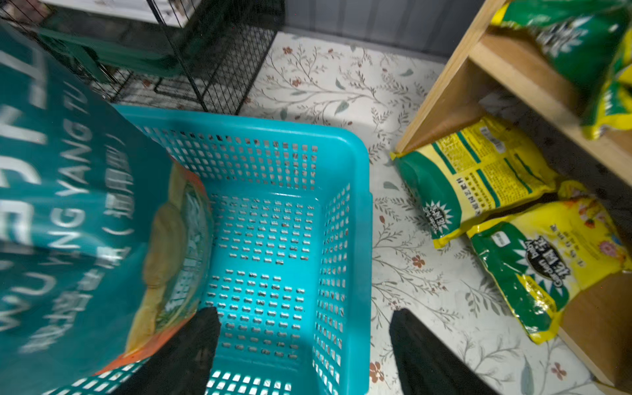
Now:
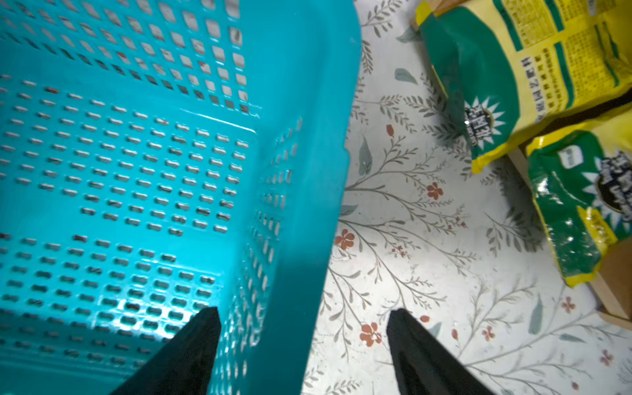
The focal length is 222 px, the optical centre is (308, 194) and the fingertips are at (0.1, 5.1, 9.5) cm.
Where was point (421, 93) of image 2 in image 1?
[402, 196]
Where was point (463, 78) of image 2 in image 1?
[422, 189]
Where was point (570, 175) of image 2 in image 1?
[504, 251]
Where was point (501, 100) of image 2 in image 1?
[447, 202]
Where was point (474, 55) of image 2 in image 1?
[426, 177]
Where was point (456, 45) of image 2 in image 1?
[415, 171]
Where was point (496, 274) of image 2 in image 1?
[479, 333]
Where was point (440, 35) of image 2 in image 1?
[405, 165]
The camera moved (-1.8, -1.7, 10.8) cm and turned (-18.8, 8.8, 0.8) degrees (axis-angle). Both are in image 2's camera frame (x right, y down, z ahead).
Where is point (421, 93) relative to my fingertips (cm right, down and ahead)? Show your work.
Match in image 1: (402, 196)
Lens distortion: small
Corrected for the turn = (402, 196) rotated by (18.8, -8.8, -0.8) degrees = (367, 121)
Shift in x = 367 - 421 = -54 px
Pixels from centre = 367 - 308 = 59 px
Depth = (focal length × move right - pixels from centre × move ahead) / shift = (222 × (-1.8) - 59 × 10.8) / (-54) = (-399.6 - 637.2) / (-54) = -1036.8 / (-54) = 19.2 cm
Right of the camera ≈ 9.8 cm
Down from the camera ≈ -8.2 cm
From the fingertips = (right, down, depth) - fingertips = (9.8, -8.2, 19.2) - (0.1, 5.1, 9.5) = (9.7, -13.3, 9.7) cm
Between the fingers? no
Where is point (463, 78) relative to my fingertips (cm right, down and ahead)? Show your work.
Match in image 1: (422, 189)
Lens distortion: small
Corrected for the turn = (422, 189) rotated by (18.8, -8.8, -0.8) degrees = (387, 114)
Shift in x = 387 - 463 = -76 px
Pixels from centre = 387 - 308 = 79 px
Depth = (focal length × move right - pixels from centre × move ahead) / shift = (222 × (-1.8) - 79 × 10.8) / (-76) = (-399.6 - 853.2) / (-76) = -1252.8 / (-76) = 16.5 cm
Right of the camera ≈ 11.7 cm
Down from the camera ≈ -8.1 cm
From the fingertips = (right, down, depth) - fingertips = (11.7, -8.1, 16.5) - (0.1, 5.1, 9.5) = (11.6, -13.2, 7.0) cm
Between the fingers? no
